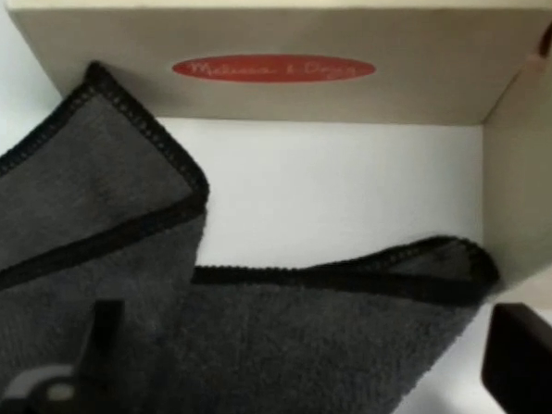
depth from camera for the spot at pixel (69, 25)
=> 17.4 cm
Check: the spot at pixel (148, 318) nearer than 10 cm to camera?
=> no
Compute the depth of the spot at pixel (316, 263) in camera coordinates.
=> 21.0 cm
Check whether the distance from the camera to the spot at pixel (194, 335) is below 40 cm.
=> yes
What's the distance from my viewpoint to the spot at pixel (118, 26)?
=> 17.4 cm
